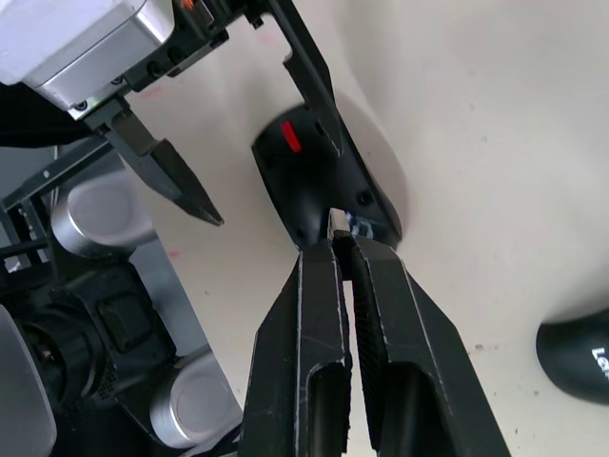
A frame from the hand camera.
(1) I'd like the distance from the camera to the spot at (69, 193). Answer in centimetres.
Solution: 40.1 centimetres
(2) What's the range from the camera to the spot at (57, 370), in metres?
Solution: 0.312 metres
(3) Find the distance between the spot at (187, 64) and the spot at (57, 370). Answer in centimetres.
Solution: 29.7 centimetres
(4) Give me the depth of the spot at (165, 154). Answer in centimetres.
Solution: 17.1 centimetres
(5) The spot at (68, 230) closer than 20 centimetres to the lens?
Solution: no
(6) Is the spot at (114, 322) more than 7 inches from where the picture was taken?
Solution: yes
